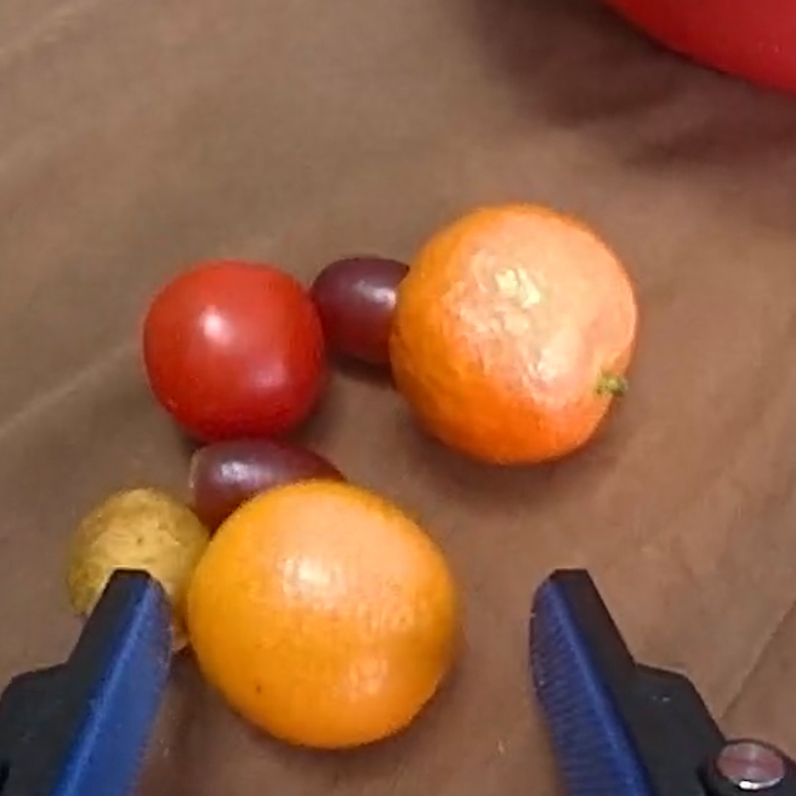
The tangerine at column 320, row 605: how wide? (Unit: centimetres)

4 cm

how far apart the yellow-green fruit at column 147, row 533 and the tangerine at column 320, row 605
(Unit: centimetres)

4 cm

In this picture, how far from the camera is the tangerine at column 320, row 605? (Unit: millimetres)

109 mm

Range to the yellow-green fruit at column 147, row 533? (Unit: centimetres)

13 cm

